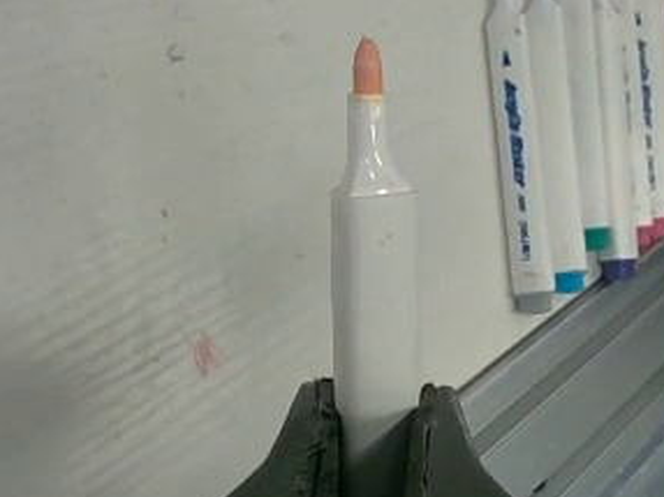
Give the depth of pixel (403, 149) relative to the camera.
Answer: Depth: 0.258 m.
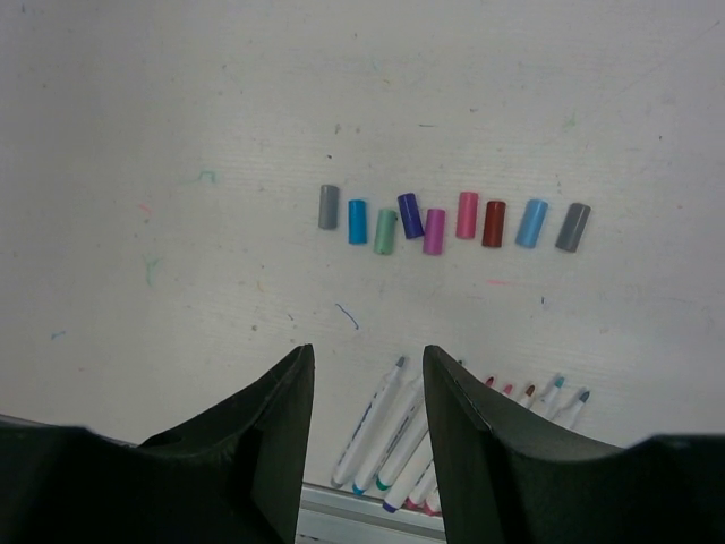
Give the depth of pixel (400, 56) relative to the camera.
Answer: Depth: 0.304 m.
